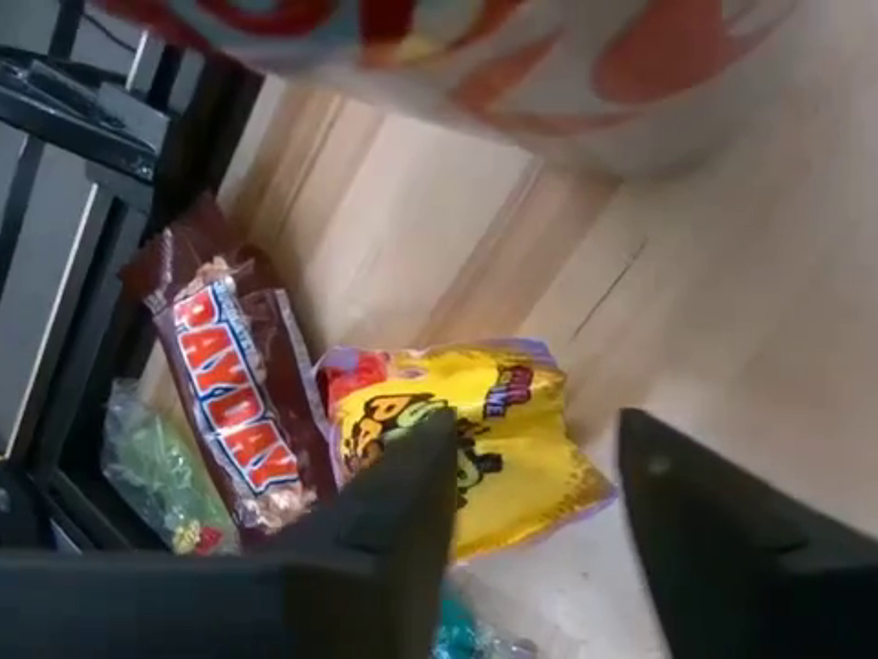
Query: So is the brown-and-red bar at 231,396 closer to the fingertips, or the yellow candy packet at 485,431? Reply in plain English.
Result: Pretty sure it's the yellow candy packet.
